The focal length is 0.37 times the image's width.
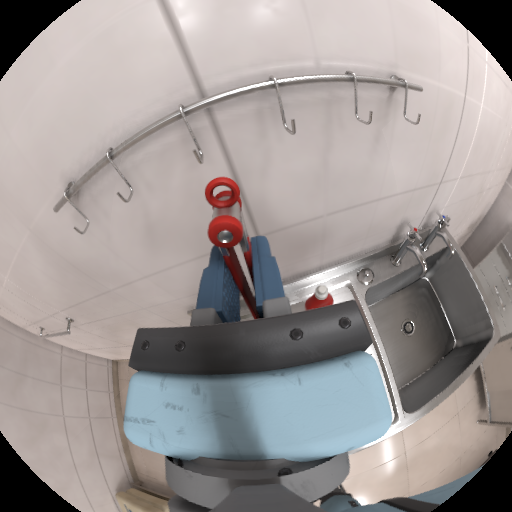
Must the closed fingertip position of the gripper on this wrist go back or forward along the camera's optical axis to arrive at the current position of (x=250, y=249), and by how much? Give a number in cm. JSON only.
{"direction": "back", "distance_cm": 2.8}

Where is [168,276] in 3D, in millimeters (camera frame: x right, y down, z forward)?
(-218, 51, 430)

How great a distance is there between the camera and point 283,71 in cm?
14.7

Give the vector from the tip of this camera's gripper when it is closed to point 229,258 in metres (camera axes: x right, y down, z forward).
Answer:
(-0.006, -0.002, -0.030)

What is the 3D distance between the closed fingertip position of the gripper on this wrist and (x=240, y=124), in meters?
0.188

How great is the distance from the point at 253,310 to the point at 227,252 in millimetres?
72

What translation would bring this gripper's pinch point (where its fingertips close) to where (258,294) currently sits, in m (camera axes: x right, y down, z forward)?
(0.009, 0.014, -0.048)

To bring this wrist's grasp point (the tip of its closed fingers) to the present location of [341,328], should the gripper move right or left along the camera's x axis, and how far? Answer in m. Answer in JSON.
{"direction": "right", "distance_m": 0.038}

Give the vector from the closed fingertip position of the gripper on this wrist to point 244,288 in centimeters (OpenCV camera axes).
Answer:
(0.0, 1.9, -0.4)

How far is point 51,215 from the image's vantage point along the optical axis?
0.193m

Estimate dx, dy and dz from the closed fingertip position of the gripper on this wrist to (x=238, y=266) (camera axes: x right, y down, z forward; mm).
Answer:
(-3, 4, -12)

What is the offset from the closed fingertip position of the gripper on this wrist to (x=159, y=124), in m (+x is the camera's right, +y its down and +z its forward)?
(-0.093, -0.141, 0.012)

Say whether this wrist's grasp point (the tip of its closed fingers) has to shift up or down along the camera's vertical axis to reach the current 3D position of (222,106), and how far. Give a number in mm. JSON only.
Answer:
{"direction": "up", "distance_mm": 187}

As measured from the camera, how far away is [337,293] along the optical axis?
58.1cm

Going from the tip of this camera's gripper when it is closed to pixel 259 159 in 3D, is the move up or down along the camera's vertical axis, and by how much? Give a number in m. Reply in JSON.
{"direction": "up", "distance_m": 0.145}

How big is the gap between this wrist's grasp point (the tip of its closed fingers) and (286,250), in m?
0.330

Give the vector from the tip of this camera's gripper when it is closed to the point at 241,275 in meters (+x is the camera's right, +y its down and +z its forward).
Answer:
(-0.002, 0.010, -0.008)

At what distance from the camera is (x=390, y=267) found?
563 millimetres
